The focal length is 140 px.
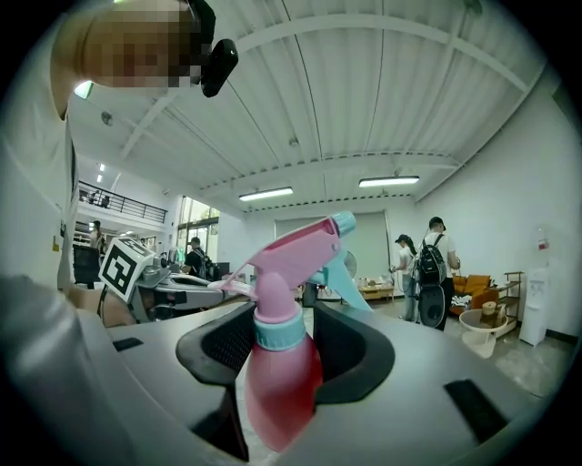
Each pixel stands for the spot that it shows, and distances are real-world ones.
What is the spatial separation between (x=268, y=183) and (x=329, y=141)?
1386 mm

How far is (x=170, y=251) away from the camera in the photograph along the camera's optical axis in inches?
208.63

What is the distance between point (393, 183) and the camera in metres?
2.04

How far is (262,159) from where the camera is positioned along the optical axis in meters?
2.12

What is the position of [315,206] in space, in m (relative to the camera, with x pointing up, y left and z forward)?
(0.806, -0.733, 4.042)

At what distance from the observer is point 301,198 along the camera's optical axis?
3719 millimetres

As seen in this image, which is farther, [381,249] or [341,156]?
[381,249]

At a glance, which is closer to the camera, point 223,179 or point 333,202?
point 223,179

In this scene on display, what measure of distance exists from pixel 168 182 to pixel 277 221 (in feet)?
10.19

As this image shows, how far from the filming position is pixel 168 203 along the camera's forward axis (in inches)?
245.54

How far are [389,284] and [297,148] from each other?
12.043 feet

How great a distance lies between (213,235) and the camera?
5.32 metres

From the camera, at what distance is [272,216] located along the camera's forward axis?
4.39 metres

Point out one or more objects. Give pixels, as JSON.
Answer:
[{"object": "bottle", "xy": [281, 373]}]

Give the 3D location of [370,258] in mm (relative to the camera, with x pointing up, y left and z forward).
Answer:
(-735, -2257, 3527)

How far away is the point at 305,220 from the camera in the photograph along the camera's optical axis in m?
4.17

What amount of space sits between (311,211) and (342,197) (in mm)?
981

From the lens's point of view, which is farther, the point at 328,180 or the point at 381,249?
the point at 381,249
